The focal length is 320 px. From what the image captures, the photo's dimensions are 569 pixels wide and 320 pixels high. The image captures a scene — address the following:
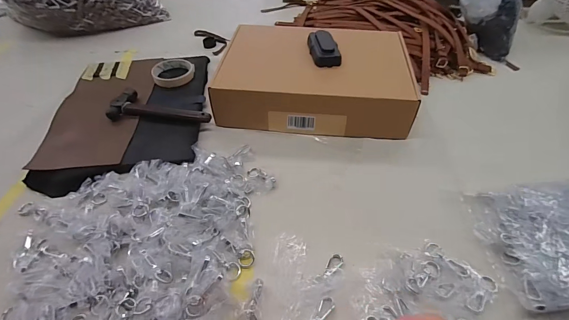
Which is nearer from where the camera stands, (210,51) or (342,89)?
(342,89)

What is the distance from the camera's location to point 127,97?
61.2 centimetres

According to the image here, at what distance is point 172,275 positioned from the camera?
392mm

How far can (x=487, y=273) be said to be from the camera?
0.407m

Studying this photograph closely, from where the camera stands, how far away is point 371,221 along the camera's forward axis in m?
0.464

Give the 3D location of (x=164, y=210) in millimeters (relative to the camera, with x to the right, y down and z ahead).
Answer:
(-170, 71, 448)

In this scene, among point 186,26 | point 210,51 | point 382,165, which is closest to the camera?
point 382,165

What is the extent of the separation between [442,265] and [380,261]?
7.9cm

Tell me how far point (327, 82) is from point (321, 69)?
36 mm

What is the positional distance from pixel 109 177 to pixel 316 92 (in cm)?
36.7

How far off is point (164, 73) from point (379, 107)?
46.9 cm

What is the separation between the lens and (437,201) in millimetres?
479

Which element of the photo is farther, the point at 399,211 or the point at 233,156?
the point at 233,156

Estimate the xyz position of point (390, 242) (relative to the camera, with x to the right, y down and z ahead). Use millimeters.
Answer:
(145, 112, 434)

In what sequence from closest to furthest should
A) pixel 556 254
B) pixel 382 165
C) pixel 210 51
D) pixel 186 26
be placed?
pixel 556 254 < pixel 382 165 < pixel 210 51 < pixel 186 26

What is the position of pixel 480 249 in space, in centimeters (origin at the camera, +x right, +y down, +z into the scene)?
(26.5, 12.1, 43.0)

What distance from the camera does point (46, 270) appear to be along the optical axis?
1.284ft

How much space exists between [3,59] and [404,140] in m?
0.930

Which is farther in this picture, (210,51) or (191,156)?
(210,51)

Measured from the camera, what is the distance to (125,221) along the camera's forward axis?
0.432 meters

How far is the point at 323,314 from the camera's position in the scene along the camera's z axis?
1.204 feet

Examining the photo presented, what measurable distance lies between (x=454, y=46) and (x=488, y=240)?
514mm

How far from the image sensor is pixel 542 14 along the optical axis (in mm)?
965
